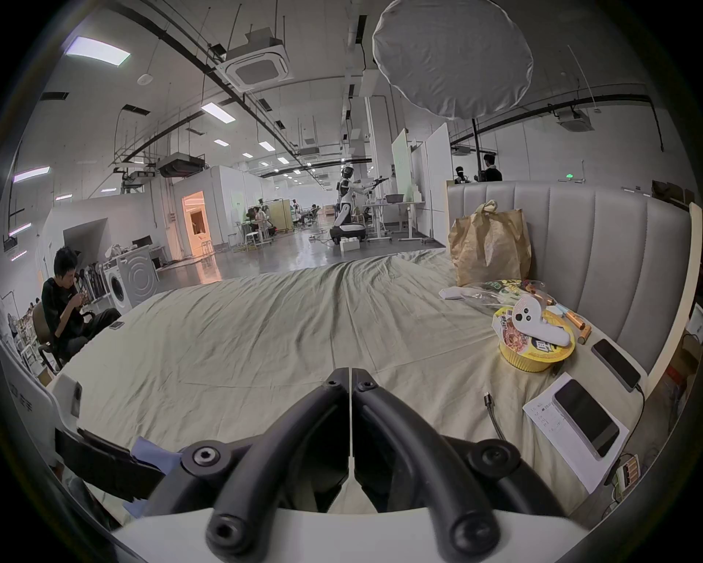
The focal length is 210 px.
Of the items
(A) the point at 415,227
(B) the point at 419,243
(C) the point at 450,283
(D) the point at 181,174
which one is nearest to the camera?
(C) the point at 450,283

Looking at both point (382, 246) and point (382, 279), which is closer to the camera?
point (382, 279)

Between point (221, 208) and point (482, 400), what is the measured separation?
761.8cm

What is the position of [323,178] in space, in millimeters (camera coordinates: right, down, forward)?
(-971, -3615, 6656)

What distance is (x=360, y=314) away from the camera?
55.9cm

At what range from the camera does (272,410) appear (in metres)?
0.286

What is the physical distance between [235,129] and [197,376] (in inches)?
313.96

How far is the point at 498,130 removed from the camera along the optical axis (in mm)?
5039

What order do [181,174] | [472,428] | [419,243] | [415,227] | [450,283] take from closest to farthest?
[472,428] → [450,283] → [419,243] → [415,227] → [181,174]

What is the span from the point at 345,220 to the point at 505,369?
4.104 m

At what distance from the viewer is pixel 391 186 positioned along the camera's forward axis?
5166mm

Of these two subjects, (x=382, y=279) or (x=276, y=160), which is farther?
(x=276, y=160)

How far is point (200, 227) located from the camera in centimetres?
591.3

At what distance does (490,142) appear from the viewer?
570.5 cm

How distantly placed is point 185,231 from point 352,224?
19.789 ft

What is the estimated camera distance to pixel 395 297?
24.56 inches

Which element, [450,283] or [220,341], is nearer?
[220,341]

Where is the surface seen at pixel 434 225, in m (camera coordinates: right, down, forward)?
(1.392, -0.937, 3.230)

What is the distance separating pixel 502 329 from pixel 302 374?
0.393 m

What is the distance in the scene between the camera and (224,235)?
19.829 feet

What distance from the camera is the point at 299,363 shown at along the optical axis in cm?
39.7

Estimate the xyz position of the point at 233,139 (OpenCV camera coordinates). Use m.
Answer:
(-4.207, -5.036, 5.461)

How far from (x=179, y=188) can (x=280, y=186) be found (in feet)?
12.686
